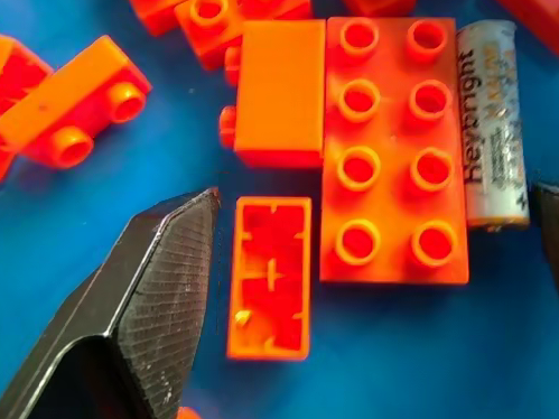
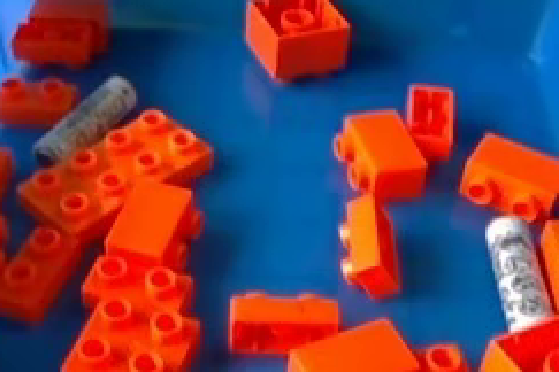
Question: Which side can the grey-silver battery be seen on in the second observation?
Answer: left

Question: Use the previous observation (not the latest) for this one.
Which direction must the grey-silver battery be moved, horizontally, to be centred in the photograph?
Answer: left

